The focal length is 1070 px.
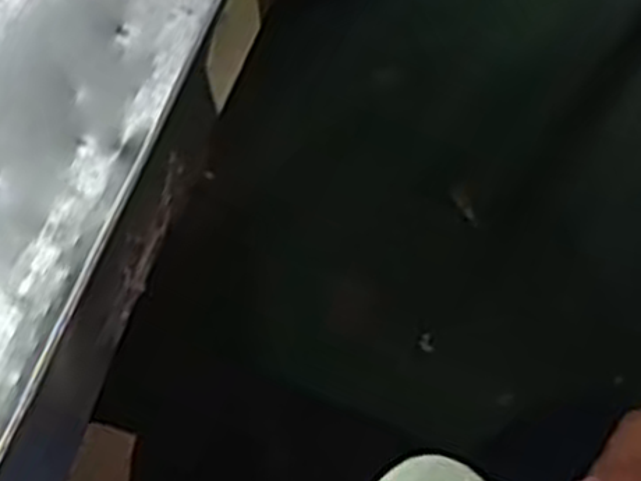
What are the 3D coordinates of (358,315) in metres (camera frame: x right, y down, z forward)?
(0.035, 0.071, 1.046)

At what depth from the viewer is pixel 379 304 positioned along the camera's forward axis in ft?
3.435

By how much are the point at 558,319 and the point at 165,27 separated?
2.434 feet

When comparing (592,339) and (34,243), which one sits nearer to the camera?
(34,243)

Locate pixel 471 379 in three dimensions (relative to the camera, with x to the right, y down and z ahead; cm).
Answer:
(13.9, 13.0, 104.6)

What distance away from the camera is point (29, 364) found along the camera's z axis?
0.324 m

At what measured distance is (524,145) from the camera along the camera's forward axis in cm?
121.6

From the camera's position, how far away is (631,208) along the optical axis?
1206mm

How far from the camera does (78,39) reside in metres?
0.361

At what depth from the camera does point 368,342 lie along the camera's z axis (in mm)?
1049

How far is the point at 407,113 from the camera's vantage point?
48.01 inches

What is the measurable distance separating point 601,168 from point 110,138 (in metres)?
0.940

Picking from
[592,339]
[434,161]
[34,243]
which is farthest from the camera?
[434,161]

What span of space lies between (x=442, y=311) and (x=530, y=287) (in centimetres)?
8.3

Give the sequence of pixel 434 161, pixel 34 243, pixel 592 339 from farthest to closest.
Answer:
pixel 434 161
pixel 592 339
pixel 34 243

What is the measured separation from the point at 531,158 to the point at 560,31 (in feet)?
0.463

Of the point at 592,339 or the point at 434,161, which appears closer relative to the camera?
the point at 592,339

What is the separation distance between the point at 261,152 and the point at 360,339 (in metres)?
0.203

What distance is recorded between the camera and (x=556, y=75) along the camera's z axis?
1207 millimetres

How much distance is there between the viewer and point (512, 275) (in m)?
1.042

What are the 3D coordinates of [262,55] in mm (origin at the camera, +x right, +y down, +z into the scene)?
(-64, -204, 1167)

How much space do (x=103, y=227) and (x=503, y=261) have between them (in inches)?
29.28
